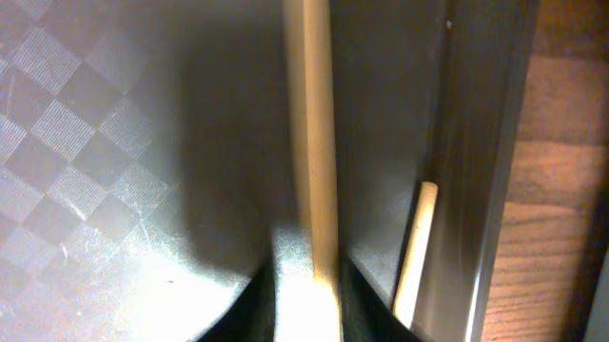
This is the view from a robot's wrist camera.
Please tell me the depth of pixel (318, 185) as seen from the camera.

About 9.2 cm

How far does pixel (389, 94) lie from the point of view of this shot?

About 8.6 cm

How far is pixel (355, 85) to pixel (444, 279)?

About 7.0 cm

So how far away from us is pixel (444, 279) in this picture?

About 10.2 cm

